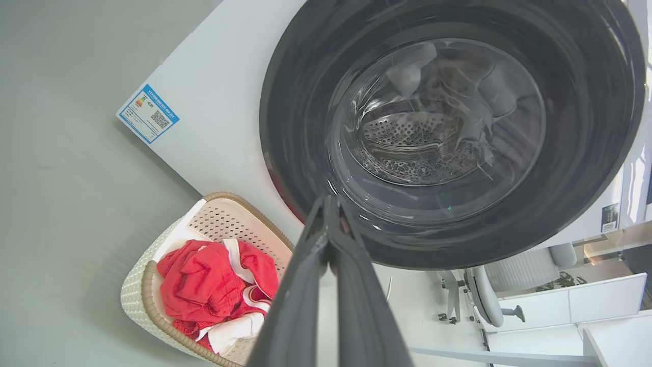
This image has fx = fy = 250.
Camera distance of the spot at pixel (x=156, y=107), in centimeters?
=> approximately 39.8 centimeters
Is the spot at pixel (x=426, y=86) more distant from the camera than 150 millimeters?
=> yep
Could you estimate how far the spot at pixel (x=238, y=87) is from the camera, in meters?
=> approximately 0.350 meters
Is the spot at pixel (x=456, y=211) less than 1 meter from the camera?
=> yep
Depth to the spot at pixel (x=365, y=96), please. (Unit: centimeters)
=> approximately 34.1 centimeters
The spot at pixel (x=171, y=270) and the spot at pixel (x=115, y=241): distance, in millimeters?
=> approximately 106 millimeters
